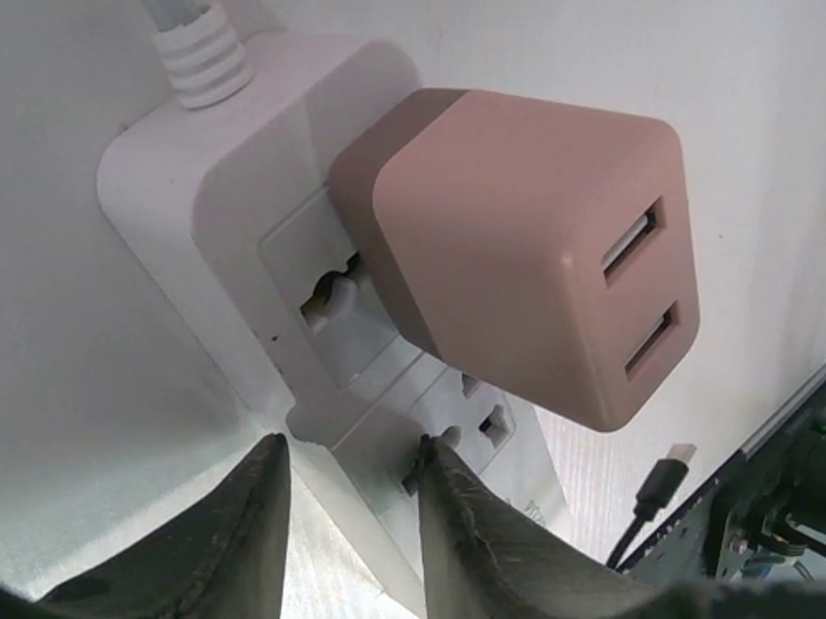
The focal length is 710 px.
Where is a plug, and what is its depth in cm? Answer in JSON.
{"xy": [509, 196], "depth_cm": 8.5}
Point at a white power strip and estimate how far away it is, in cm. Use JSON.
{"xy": [212, 174], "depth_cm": 9.6}
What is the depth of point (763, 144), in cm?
28.4
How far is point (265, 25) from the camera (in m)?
0.128
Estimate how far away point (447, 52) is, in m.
0.158
